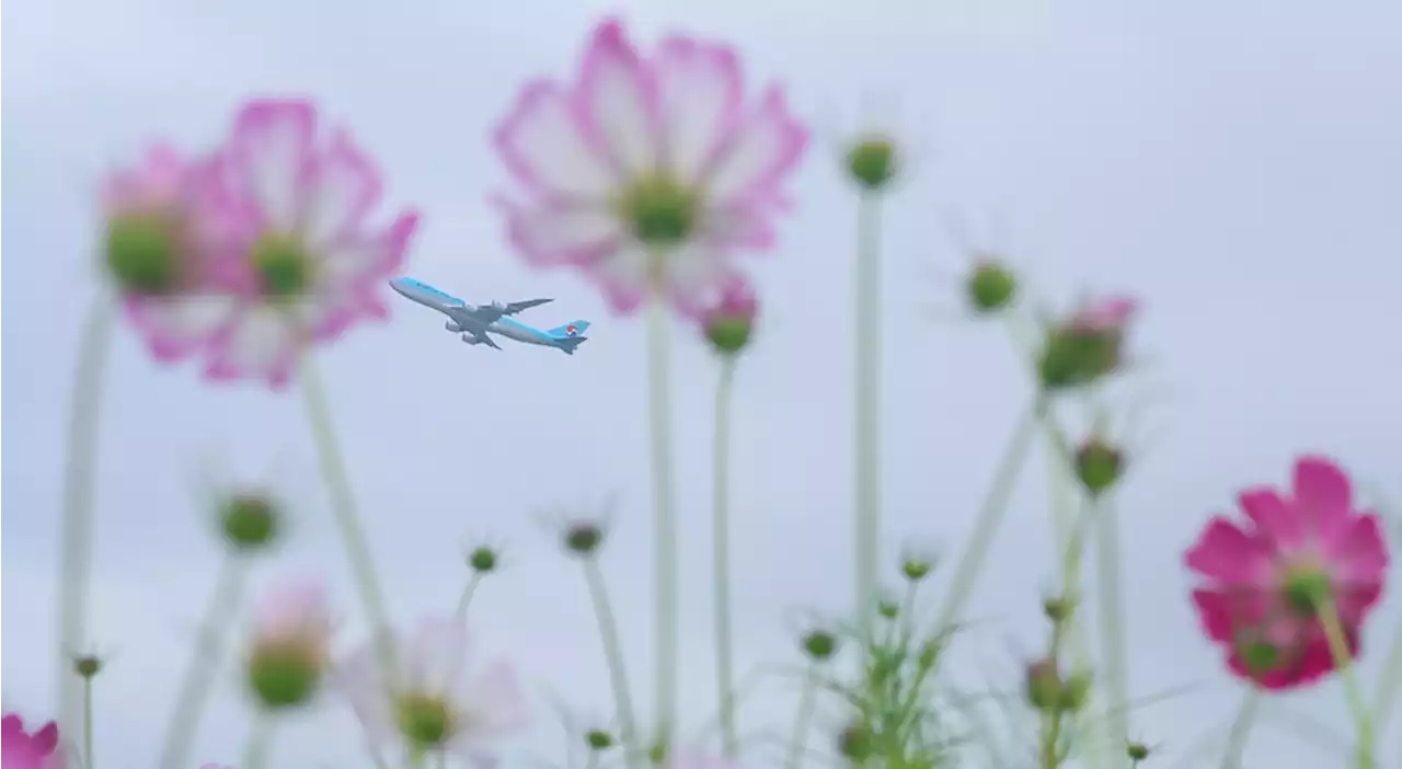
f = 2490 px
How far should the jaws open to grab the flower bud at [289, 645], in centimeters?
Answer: 1.8 cm
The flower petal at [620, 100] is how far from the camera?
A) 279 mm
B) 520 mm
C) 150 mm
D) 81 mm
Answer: B)
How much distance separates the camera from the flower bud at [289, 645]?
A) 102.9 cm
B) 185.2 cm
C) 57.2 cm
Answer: C)
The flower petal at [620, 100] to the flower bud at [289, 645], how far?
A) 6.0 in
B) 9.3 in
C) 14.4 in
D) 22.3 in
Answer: A)
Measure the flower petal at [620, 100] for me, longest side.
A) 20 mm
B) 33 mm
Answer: B)
